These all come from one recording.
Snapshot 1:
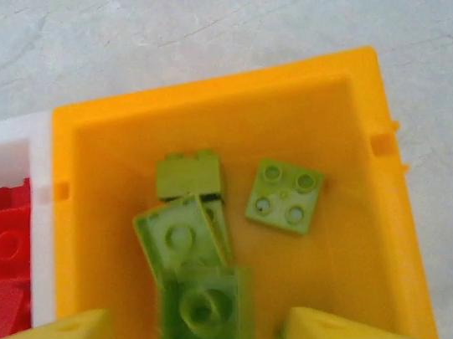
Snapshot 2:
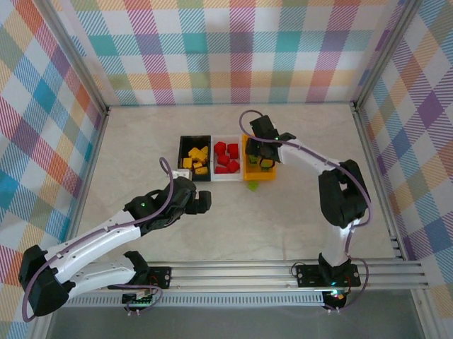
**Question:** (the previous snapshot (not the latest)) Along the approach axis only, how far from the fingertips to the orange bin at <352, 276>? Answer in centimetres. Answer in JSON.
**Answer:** {"answer_cm": 4.2}

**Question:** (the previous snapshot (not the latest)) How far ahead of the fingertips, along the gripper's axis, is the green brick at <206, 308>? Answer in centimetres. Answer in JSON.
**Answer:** {"answer_cm": 4.1}

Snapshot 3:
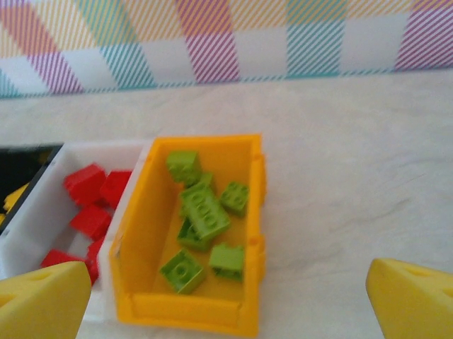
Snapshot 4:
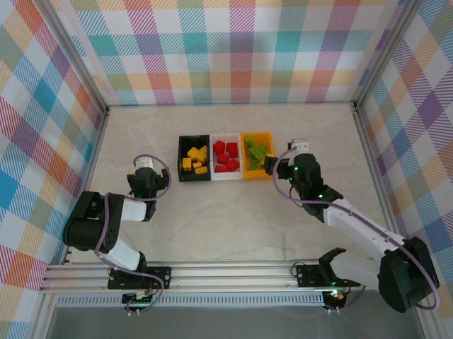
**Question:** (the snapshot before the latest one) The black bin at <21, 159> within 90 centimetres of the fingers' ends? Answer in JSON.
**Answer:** {"answer": true}

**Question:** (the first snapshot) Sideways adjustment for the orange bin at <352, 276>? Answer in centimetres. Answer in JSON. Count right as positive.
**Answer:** {"right_cm": 6.5}

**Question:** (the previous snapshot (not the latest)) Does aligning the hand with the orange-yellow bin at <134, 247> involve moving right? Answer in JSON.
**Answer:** {"answer": false}

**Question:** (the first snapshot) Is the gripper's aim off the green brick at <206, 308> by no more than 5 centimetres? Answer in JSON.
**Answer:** {"answer": true}

